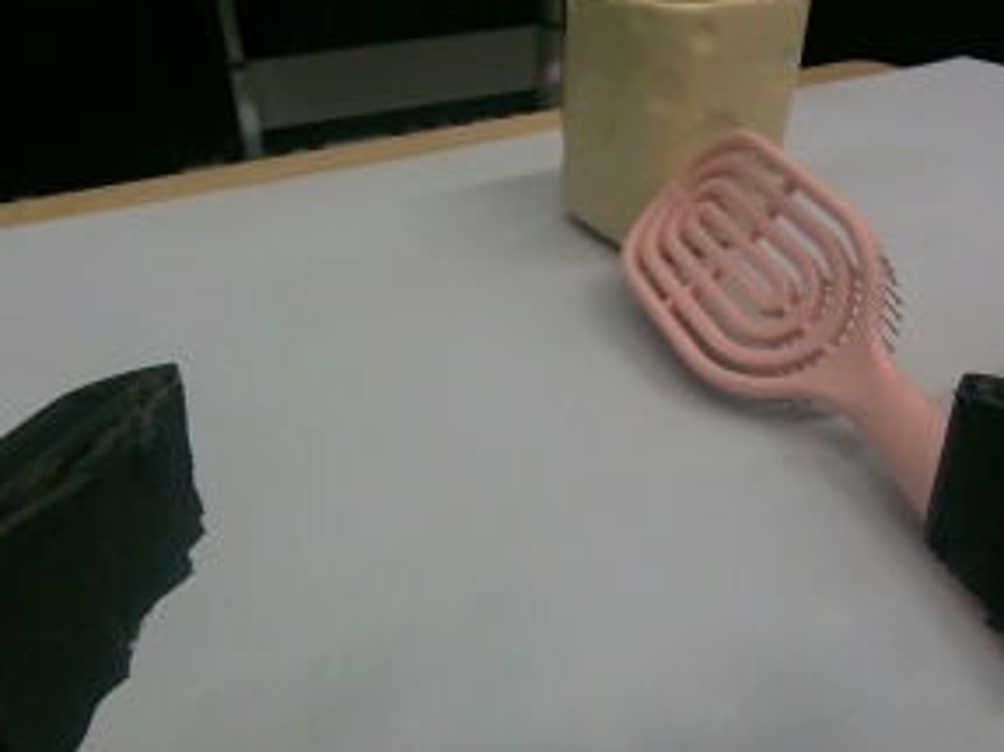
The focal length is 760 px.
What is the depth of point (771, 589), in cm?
20.1
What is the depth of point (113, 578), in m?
0.07
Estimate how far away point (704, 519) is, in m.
0.22
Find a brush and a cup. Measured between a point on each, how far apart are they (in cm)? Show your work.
Brush: pixel (767, 285), depth ≈ 28.4 cm
Cup: pixel (683, 96), depth ≈ 30.4 cm
Offset in the image plane ≈ 8.2 cm
Depth offset = 30.4 − 28.4 = 2.0 cm
Total distance = √(offset in the image plane² + depth offset²) = √(8.2² + 2.0²) = 8.4 cm
